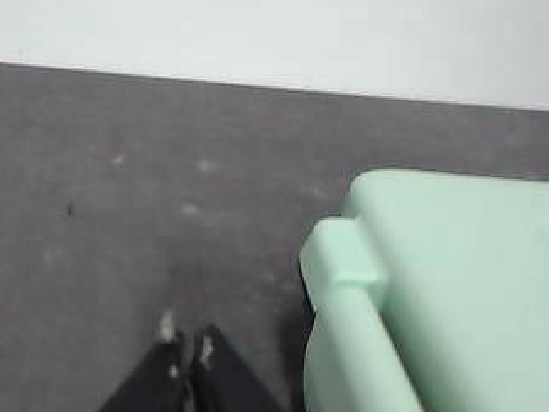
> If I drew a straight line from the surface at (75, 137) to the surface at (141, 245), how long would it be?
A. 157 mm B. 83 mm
A
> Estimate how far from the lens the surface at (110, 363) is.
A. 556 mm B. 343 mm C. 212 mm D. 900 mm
B
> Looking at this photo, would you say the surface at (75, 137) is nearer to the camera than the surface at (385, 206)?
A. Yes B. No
B
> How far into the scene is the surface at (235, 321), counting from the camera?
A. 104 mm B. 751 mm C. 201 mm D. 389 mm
D
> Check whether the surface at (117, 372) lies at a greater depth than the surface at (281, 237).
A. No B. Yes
A
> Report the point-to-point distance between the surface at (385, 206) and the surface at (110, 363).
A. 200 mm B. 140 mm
B
